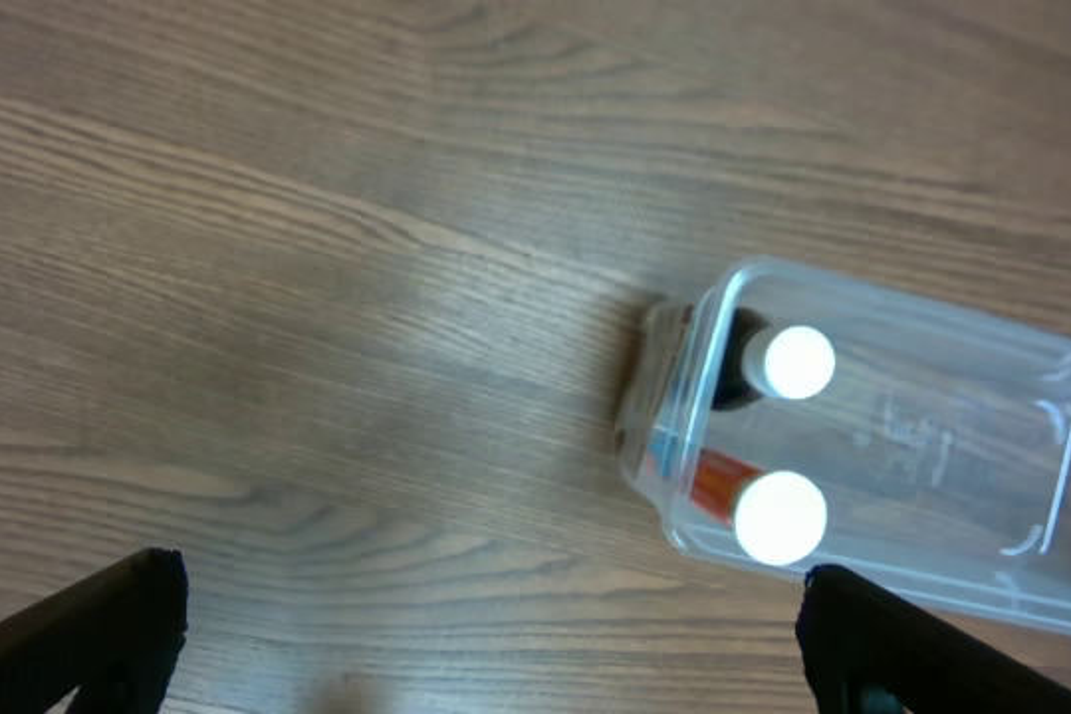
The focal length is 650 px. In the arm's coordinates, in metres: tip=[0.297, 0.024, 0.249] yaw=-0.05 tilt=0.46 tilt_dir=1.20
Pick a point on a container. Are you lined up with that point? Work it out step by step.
Container: at (952, 443)
Going straight down, the gripper lands at: (414, 409)
Offset right in the image: about 0.335 m
Offset up in the image: about -0.022 m
Image right, in the arm's axes = (cos(yaw), sin(yaw)) = (cos(-0.05), sin(-0.05)) = (0.999, -0.050)
Image up, in the arm's axes = (-sin(yaw), cos(yaw)) = (0.050, 0.999)
Move = offset right * image right + offset up * image up = 0.335 * (0.999, -0.050) + (-0.022) * (0.050, 0.999) = (0.334, -0.039) m
Goal = tip + move = (0.297, 0.024) + (0.334, -0.039) = (0.631, -0.015) m
Length of the move = sqrt(0.334^2 + (-0.039)^2) = 0.336 m
Lined up (within 0.02 m)? 0.336 >= 0.02, so no
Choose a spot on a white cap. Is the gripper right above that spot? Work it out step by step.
White cap: at (780, 508)
Going straight down, the gripper lands at: (414, 409)
Offset right in the image: about 0.126 m
Offset up in the image: about -0.022 m
Image right, in the arm's axes = (cos(yaw), sin(yaw)) = (cos(-0.05), sin(-0.05)) = (0.999, -0.050)
Image up, in the arm's axes = (-sin(yaw), cos(yaw)) = (0.050, 0.999)
Move = offset right * image right + offset up * image up = 0.126 * (0.999, -0.050) + (-0.022) * (0.050, 0.999) = (0.125, -0.028) m
Goal = tip + move = (0.297, 0.024) + (0.125, -0.028) = (0.422, -0.004) m
Length of the move = sqrt(0.125^2 + (-0.028)^2) = 0.128 m
Lined up (within 0.02 m)? 0.128 >= 0.02, so no
